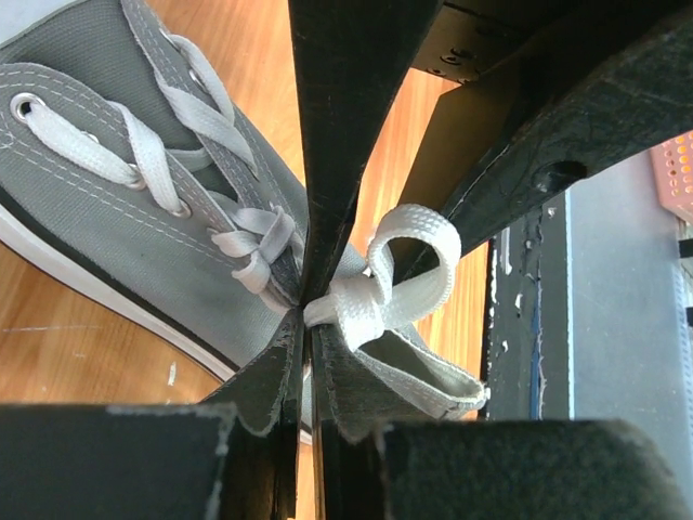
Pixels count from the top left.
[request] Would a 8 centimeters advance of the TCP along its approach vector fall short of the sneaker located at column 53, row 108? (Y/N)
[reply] N
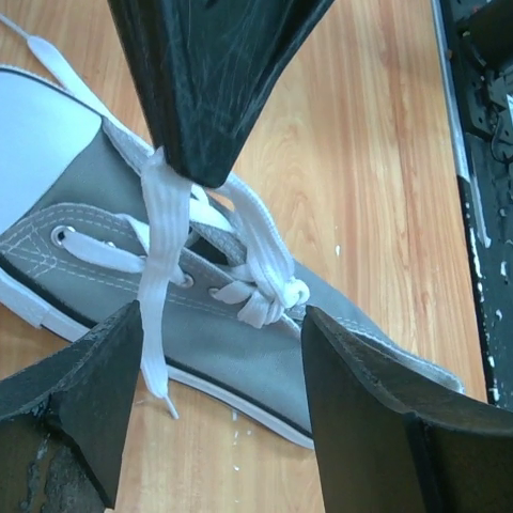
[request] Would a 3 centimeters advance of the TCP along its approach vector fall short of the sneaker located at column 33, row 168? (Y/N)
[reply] Y
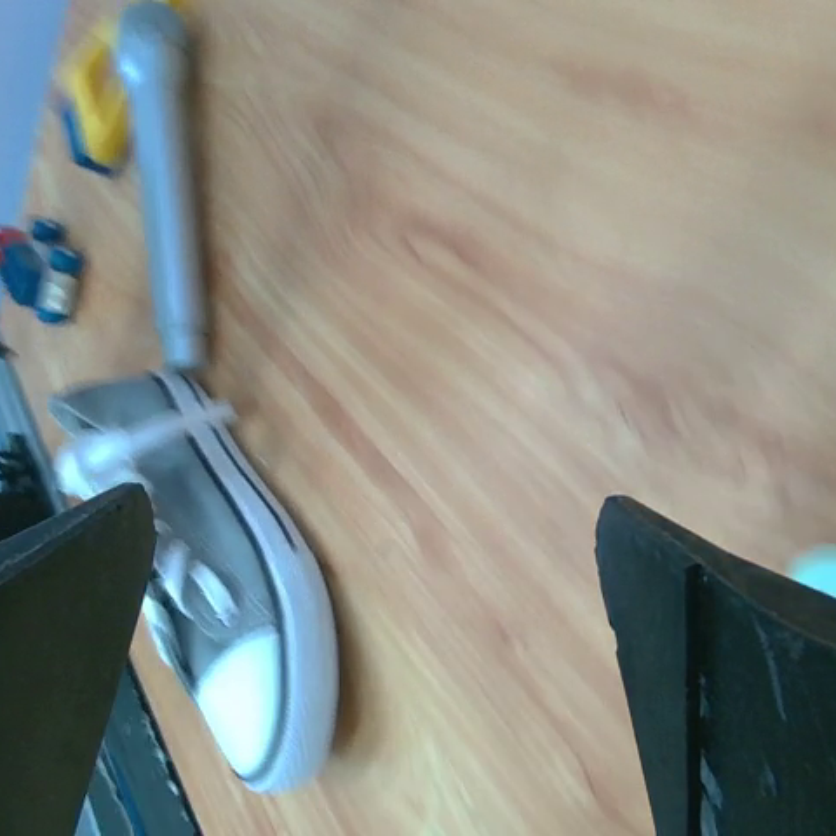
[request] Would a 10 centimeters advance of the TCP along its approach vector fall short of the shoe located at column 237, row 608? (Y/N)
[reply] N
